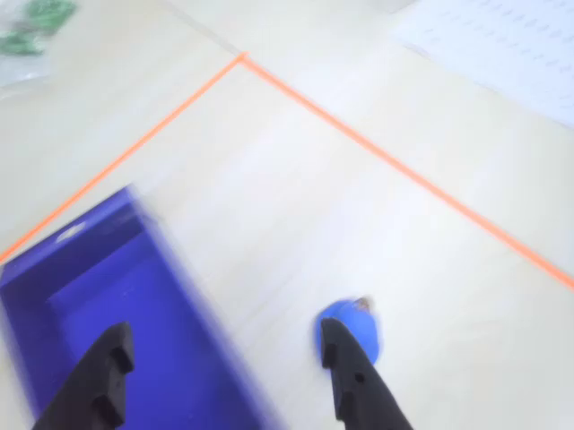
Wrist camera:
Q1. Depth estimate for the surface at (227, 294), please. Use m.
A1. 0.292 metres.

Q2. depth of the surface at (363, 305)
Use m.
A2. 0.276 metres.

Q3. ok so the surface at (171, 312) and the surface at (403, 180), which one is further away from the camera in this shot
A3. The surface at (403, 180).

Q4. What's the camera depth reading for the surface at (314, 167)? Use m.
A4. 0.354 metres.

Q5. Need to know if the surface at (433, 231) is further from the camera than the surface at (104, 186).
A5. No.

Q6. Quick check: how far is the surface at (104, 186) from the surface at (403, 180)? Use m.
A6. 0.335 metres.

